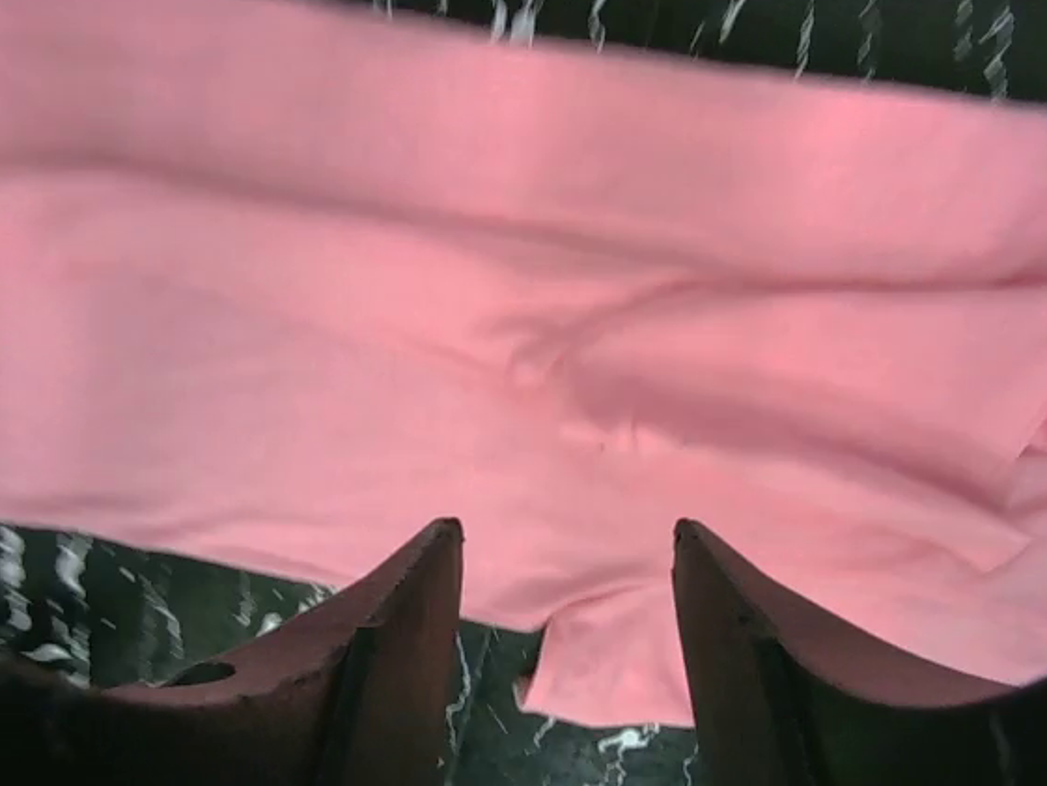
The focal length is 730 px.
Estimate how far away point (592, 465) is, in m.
0.308
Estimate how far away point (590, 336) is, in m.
0.298
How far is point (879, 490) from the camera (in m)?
0.292
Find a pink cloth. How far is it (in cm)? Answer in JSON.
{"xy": [329, 277], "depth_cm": 30.6}
